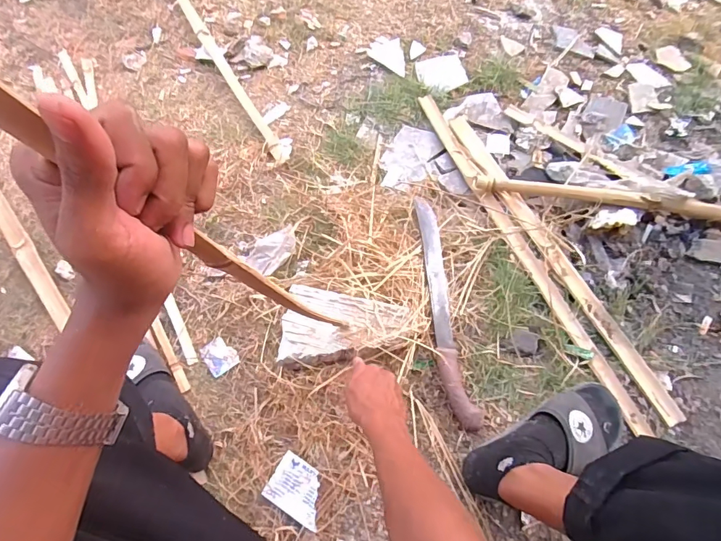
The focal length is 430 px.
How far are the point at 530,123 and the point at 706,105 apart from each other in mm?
392

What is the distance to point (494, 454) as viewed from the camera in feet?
1.98

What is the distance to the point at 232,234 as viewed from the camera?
0.85 meters

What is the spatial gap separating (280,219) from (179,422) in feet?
1.34

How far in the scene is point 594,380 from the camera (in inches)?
28.11

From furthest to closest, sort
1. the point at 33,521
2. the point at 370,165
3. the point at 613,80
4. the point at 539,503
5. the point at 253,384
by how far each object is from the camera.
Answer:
the point at 613,80 > the point at 370,165 > the point at 253,384 > the point at 539,503 > the point at 33,521

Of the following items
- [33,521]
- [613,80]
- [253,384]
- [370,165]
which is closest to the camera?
[33,521]

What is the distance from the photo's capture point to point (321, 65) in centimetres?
103.3

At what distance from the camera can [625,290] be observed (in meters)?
0.79

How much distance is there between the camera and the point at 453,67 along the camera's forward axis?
100.1 centimetres

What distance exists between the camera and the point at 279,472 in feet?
2.15

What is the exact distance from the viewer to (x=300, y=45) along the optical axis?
1058mm

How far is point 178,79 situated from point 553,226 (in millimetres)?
894

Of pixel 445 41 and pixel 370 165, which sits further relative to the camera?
pixel 445 41

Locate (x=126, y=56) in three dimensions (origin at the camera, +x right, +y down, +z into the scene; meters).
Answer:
(-0.561, -0.513, 1.020)

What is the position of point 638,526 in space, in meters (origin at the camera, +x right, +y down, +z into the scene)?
(0.250, 0.231, 0.399)

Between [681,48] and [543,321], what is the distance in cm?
81.2

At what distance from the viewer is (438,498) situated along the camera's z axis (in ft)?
1.12

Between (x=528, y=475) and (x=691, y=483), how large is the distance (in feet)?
0.57

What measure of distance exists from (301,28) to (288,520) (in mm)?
1071

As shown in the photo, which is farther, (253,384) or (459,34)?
(459,34)

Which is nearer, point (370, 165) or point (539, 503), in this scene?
point (539, 503)

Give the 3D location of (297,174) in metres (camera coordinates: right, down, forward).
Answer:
(-0.131, -0.197, 0.886)
